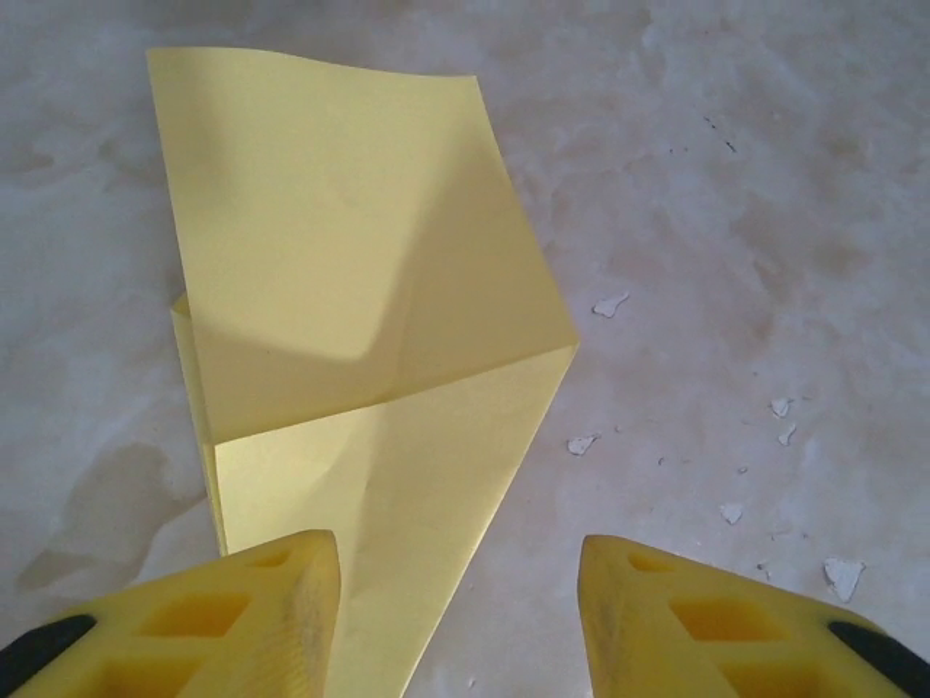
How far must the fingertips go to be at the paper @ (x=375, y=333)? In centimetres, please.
7.5
